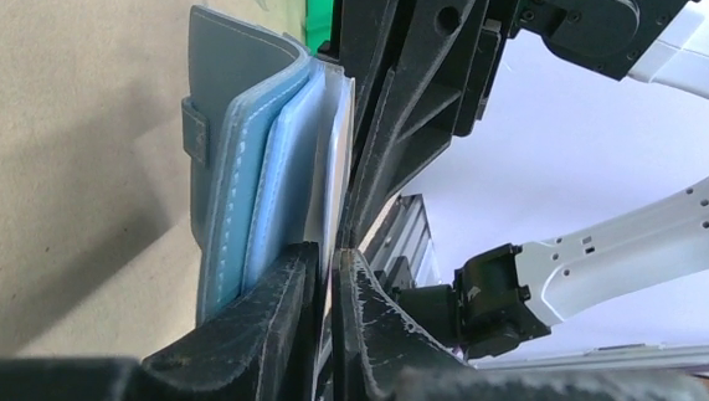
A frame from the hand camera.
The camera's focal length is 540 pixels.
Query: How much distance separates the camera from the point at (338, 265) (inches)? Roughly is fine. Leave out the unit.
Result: 5
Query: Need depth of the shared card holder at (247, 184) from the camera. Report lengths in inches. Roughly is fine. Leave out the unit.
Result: 4
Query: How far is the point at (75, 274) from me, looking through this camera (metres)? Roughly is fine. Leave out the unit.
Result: 0.20
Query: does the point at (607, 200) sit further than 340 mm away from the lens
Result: Yep.
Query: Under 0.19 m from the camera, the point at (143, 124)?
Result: Nope.
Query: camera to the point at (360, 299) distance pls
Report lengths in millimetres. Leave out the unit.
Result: 101
